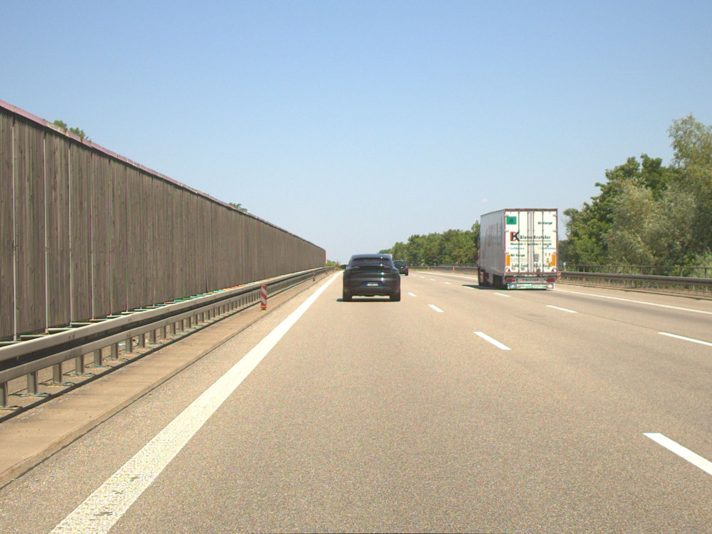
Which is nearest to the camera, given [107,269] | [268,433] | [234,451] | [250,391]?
[234,451]

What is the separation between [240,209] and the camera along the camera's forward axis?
53.4 meters

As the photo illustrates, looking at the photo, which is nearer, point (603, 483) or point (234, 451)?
point (603, 483)

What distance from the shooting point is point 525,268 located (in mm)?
72682

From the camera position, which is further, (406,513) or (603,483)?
(603,483)

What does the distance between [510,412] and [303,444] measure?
3.42m

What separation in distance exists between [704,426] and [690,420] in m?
0.48

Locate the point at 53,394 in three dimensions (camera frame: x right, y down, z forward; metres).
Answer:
(-3.07, 1.28, 15.48)

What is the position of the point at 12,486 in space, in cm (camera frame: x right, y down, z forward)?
(-218, 138, 970)

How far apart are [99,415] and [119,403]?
106cm

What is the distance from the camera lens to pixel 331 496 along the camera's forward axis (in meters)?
9.75

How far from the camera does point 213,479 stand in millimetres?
10531

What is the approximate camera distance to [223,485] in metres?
10.3

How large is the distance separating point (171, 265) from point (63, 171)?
40.2 ft

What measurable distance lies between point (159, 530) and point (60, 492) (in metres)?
1.60

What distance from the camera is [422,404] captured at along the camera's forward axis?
16.2 metres

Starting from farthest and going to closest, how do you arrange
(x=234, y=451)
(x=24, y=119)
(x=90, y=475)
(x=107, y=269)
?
(x=107, y=269) → (x=24, y=119) → (x=234, y=451) → (x=90, y=475)

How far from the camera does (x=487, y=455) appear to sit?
39.0ft

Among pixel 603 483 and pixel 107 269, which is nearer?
pixel 603 483

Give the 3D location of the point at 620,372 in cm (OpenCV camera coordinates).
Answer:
(362, 144, 2081)

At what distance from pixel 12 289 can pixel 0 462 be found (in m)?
8.43

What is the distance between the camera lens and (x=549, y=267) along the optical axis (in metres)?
72.9

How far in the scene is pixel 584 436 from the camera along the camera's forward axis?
13231mm
